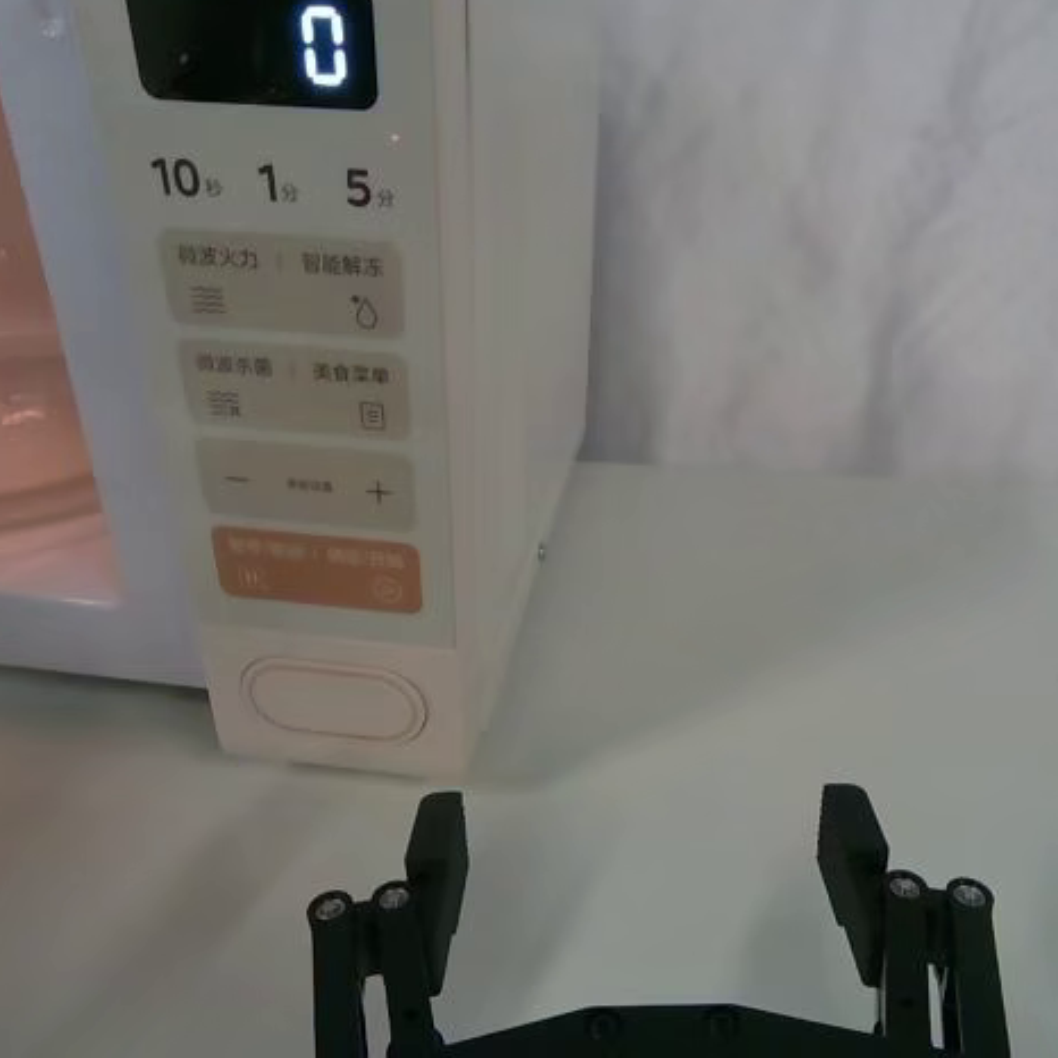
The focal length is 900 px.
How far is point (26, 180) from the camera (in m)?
0.20
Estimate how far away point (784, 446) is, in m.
0.59
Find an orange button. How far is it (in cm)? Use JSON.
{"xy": [325, 571], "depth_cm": 24.5}
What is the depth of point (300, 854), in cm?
26.9
